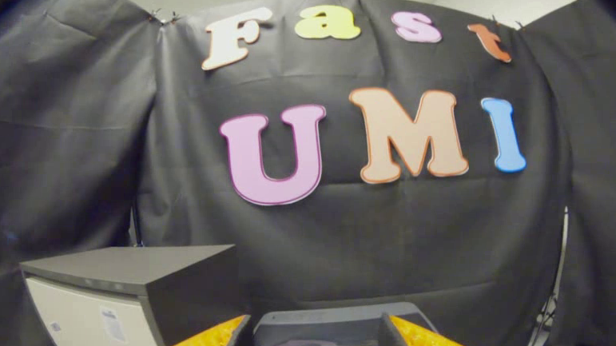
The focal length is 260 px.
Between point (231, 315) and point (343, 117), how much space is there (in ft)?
2.003

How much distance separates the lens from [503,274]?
0.598m

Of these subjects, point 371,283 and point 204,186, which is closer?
point 371,283

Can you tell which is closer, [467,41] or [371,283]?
[371,283]

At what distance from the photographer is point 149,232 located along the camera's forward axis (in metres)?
0.677

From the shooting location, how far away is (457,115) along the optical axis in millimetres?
686

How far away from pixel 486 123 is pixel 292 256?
0.760m

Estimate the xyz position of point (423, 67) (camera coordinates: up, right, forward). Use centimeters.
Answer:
(40.2, 35.1, 71.5)

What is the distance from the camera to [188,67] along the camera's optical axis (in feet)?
2.609

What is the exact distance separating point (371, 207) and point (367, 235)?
0.287 feet

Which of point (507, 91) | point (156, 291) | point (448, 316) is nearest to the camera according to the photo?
point (156, 291)

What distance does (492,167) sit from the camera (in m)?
0.664

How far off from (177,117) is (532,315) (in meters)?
1.498

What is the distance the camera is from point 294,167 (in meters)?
0.707

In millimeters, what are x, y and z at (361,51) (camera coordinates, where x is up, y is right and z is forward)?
(454, 160, 742)

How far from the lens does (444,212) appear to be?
25.77 inches

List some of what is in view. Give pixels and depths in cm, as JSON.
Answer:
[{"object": "grey-topped cabinet", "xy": [124, 295], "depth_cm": 22.1}]

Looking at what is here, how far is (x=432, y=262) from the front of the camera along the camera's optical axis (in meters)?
0.639
